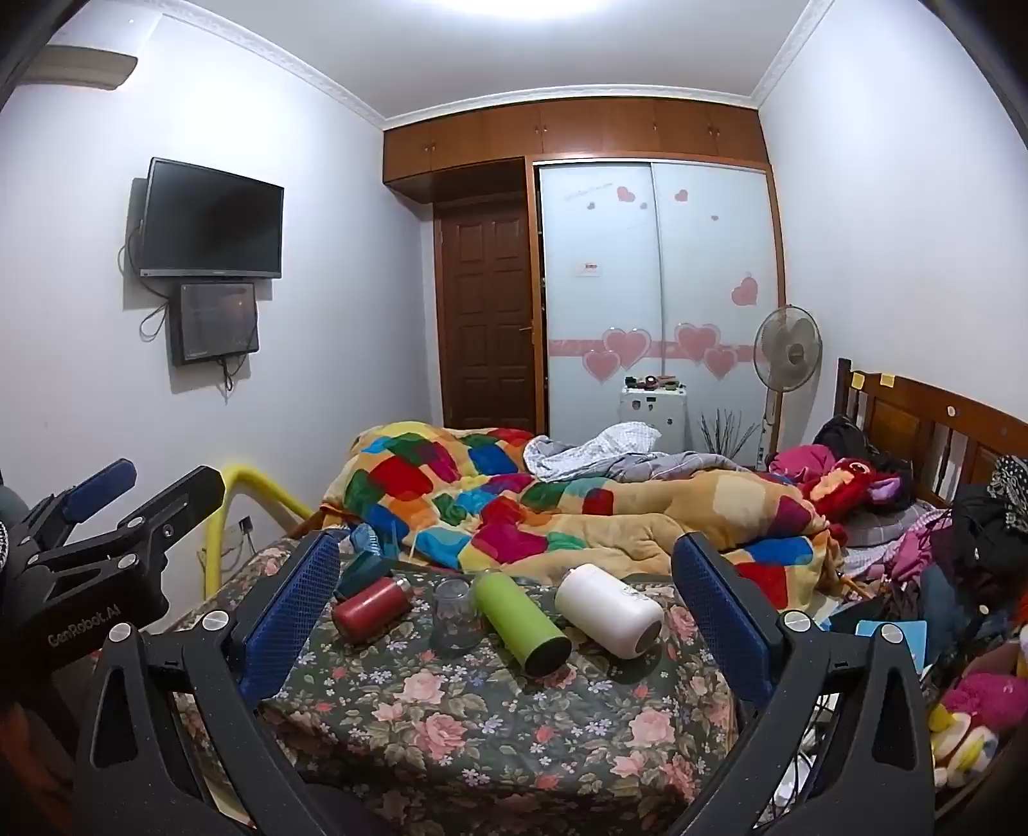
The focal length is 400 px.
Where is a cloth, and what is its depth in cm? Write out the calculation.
Location: (551, 460)
Endpoints: (524, 462), (657, 441)
Size in pixels = √((657 - 524)² + (462 - 441)²) = 135 px
Physical size ≈ 45.5 cm
Distance = focal length × physical size / size in pixels = 400 × 45.5 / 135 = 134.8 cm
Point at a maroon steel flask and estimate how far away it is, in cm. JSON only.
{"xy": [383, 602], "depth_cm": 51.1}
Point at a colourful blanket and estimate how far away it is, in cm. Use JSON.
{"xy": [448, 494], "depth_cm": 110.0}
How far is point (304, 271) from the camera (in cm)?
171.8
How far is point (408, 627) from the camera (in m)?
0.514
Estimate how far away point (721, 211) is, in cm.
185.1
